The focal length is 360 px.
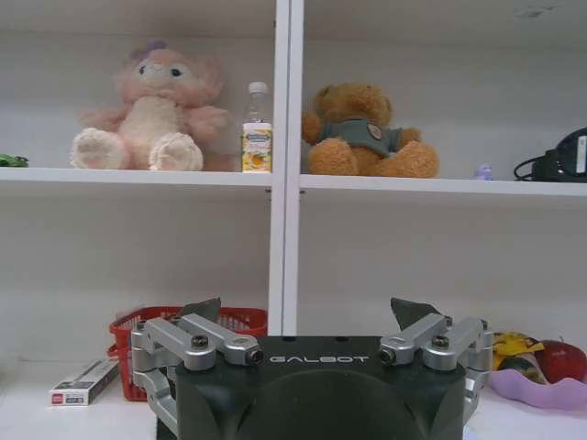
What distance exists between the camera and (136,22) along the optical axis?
2.261 ft

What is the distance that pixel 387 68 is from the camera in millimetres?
746

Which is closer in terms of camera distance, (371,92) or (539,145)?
(371,92)

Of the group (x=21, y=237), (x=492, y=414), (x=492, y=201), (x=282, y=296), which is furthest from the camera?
(x=21, y=237)

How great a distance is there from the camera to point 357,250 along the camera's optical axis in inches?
28.77

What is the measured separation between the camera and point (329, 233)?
0.730 metres

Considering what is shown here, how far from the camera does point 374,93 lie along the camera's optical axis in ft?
2.061

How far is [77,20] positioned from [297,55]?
48.7 cm

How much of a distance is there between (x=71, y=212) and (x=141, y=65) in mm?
324

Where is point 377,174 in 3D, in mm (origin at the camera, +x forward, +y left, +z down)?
(586, -143, -80)

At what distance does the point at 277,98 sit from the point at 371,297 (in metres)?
0.438

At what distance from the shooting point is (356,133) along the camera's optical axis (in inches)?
24.16

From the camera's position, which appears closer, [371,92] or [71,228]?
[371,92]

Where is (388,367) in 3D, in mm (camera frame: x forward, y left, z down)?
(119, -33, 48)

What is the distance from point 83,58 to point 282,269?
2.042 feet

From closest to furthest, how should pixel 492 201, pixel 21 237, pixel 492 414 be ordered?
pixel 492 414
pixel 492 201
pixel 21 237

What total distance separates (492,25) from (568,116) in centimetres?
27.0

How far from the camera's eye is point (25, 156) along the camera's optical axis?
71.8 cm

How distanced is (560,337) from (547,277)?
12.6 cm

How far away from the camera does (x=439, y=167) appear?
75.0cm

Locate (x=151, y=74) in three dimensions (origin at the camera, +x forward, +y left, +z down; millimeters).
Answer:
(604, 234, -253)

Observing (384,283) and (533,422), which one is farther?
(384,283)

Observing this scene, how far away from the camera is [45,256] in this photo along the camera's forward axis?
709 millimetres
